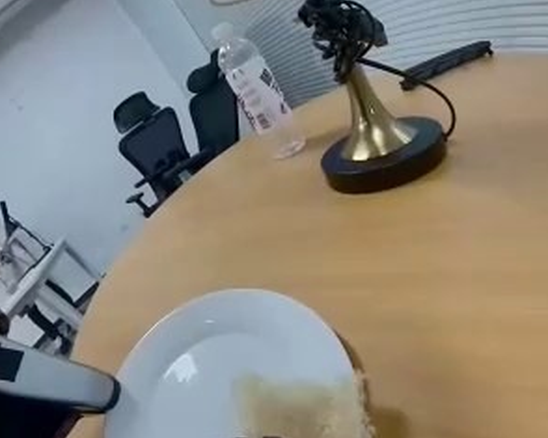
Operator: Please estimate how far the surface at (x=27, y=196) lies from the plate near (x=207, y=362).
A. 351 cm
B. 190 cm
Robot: A. 351 cm
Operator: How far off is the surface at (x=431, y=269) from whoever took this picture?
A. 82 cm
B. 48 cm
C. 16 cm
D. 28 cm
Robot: C. 16 cm
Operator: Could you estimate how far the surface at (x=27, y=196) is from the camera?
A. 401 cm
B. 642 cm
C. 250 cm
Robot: C. 250 cm
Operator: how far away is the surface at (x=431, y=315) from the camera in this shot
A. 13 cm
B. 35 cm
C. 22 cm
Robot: A. 13 cm
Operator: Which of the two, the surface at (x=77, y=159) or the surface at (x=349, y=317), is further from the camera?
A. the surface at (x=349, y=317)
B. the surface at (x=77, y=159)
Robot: B. the surface at (x=77, y=159)
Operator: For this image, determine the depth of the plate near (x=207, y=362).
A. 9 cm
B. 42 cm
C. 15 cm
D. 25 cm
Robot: C. 15 cm
